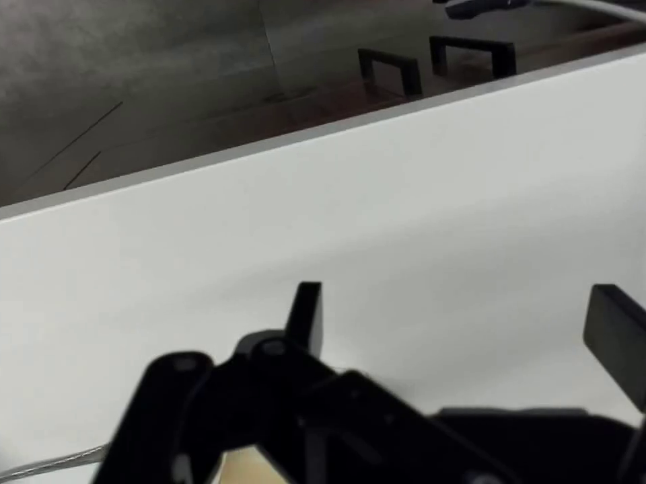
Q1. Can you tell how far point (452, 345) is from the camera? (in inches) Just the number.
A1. 20

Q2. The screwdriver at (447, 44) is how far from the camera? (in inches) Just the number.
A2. Not in view

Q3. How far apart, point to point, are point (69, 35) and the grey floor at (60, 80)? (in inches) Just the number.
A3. 4

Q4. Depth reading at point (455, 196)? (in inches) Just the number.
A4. 17

